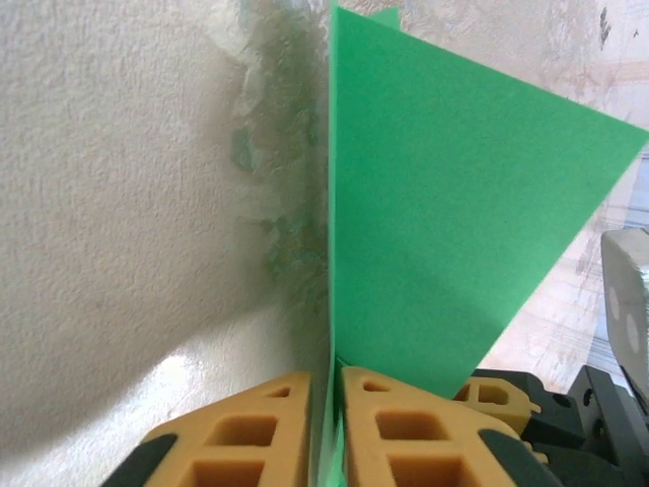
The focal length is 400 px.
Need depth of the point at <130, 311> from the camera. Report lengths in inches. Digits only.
3.4
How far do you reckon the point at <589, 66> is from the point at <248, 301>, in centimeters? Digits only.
30.1
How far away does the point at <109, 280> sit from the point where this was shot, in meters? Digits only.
0.082
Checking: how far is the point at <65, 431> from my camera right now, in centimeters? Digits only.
8.3
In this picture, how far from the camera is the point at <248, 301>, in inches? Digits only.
4.3
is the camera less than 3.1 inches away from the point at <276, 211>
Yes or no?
no
